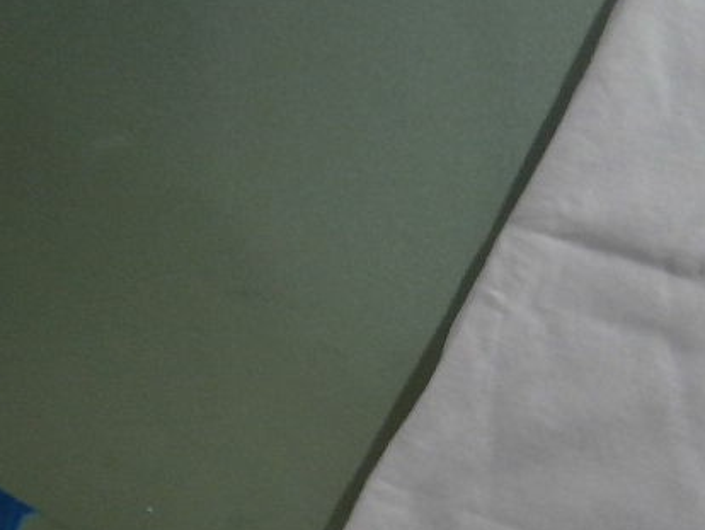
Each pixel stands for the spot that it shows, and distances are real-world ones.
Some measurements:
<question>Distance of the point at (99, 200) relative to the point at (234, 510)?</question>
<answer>7.2 centimeters</answer>
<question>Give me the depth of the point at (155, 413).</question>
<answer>16.6 centimeters</answer>
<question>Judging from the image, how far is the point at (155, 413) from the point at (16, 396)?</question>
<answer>3.0 centimeters</answer>
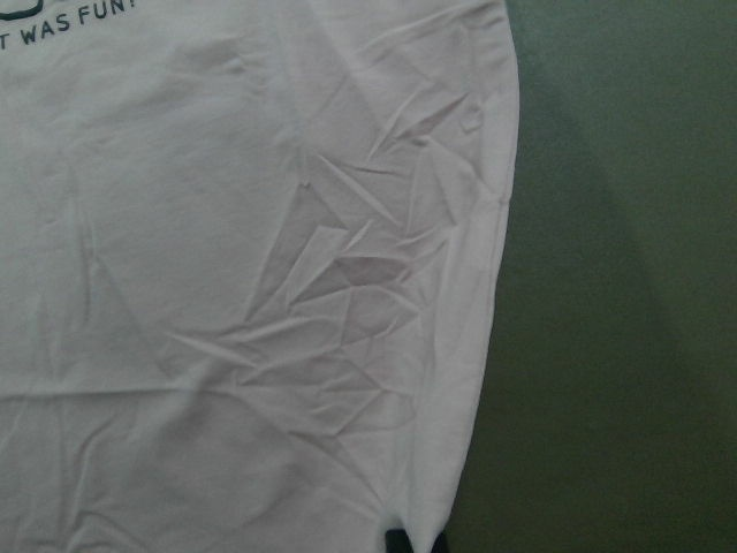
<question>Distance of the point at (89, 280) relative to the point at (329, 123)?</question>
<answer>14.3 centimeters</answer>
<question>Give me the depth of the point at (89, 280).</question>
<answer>26.6 centimeters</answer>
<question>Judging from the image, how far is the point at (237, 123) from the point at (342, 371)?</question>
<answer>13.0 centimeters</answer>
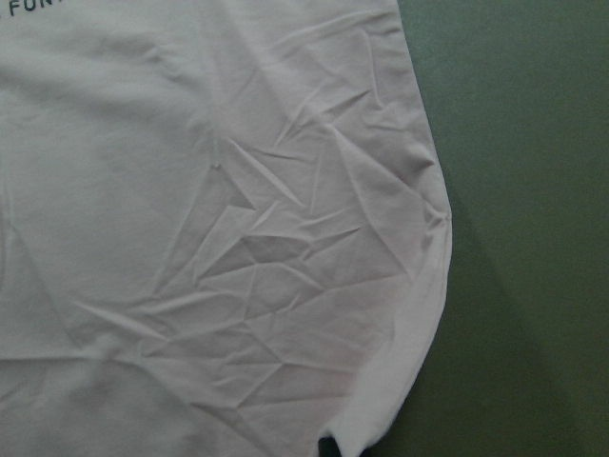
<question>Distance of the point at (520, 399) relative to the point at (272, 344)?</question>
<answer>11.7 centimeters</answer>
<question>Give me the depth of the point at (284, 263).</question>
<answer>21.9 centimeters</answer>
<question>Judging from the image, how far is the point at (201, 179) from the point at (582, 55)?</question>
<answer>20.5 centimeters</answer>
